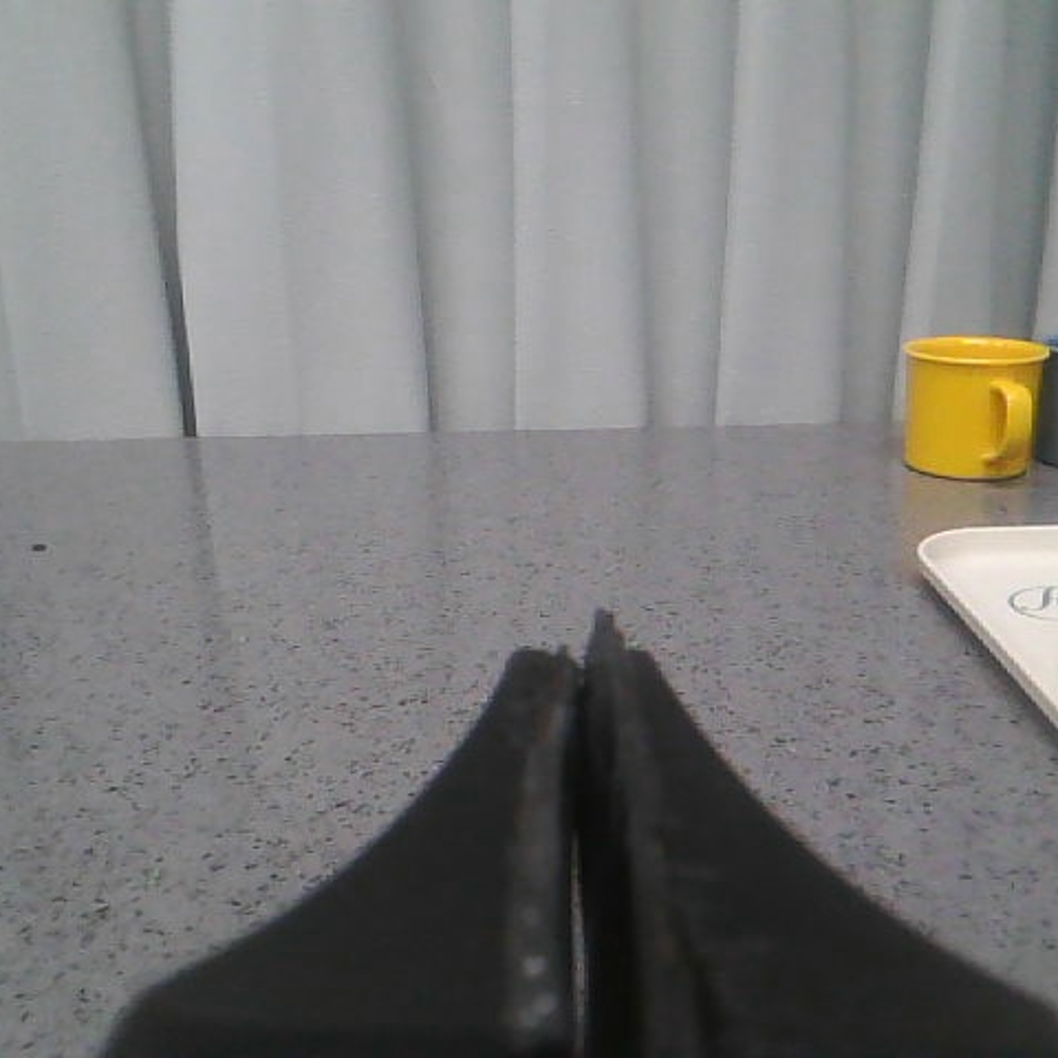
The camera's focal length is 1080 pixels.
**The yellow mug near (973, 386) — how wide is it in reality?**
72 mm, roughly.

